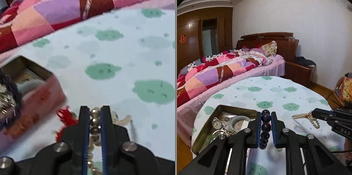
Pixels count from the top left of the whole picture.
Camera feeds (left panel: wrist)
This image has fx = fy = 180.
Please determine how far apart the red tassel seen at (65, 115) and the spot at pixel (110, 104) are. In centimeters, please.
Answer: 6.6
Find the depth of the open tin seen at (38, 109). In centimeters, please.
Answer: 27.0
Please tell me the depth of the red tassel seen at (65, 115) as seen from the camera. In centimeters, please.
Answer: 24.8
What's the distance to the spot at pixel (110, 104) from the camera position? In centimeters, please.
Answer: 26.0
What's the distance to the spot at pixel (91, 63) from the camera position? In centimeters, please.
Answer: 34.8
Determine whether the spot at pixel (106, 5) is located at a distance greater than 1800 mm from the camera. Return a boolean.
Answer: false
